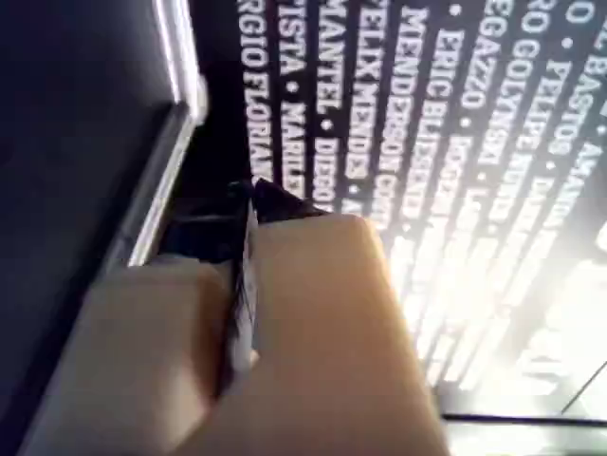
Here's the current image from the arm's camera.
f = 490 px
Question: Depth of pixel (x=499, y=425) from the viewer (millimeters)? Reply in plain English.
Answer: The camera is separated from pixel (x=499, y=425) by 951 millimetres.

